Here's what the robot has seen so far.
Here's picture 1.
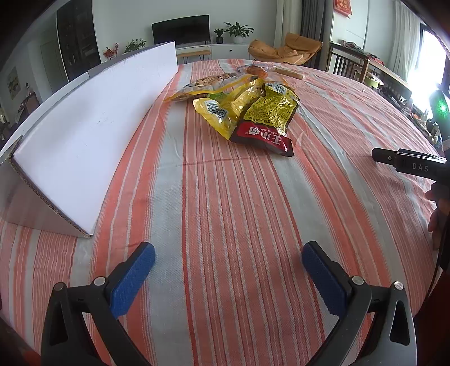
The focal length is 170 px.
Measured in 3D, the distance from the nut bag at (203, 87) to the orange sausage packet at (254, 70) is 219 millimeters.
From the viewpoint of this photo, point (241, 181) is 151 millimeters away.
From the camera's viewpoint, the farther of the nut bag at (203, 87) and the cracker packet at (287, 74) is the cracker packet.
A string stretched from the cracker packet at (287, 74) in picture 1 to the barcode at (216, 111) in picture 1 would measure 333 millimeters.
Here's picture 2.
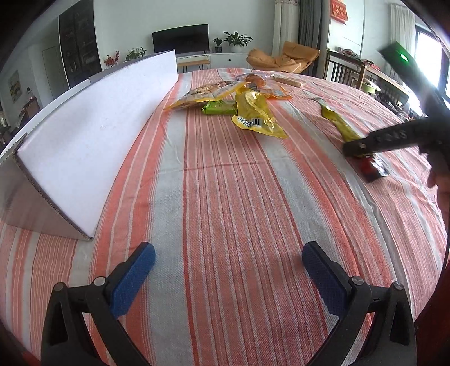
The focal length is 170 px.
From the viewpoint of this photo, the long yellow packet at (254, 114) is 196 millimeters away.
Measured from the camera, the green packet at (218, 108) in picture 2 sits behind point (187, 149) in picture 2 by 51 millimeters.
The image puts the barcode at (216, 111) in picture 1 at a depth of 190 millimeters.
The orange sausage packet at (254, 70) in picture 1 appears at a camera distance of 344 millimeters.
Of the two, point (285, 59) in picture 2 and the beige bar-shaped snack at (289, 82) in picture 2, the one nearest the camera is the beige bar-shaped snack at (289, 82) in picture 2.
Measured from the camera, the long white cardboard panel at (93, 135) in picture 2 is 113 millimeters away.
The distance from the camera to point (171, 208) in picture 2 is 134 millimeters.
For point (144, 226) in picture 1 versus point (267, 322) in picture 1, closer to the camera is point (267, 322) in picture 1.
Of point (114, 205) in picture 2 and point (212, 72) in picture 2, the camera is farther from point (212, 72) in picture 2.
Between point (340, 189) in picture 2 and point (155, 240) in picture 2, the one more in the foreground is point (155, 240) in picture 2.
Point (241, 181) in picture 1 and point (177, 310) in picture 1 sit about 114 millimeters from each other.
